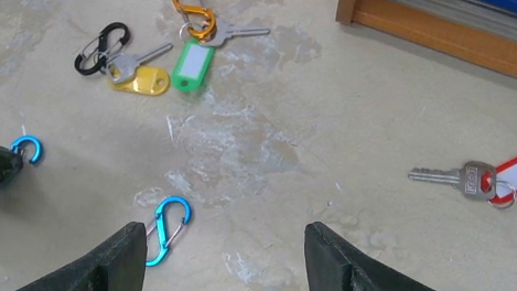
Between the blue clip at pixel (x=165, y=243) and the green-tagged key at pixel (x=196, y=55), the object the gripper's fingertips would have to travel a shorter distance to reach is the blue clip.
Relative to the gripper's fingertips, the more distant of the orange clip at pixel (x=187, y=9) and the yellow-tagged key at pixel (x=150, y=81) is the orange clip.
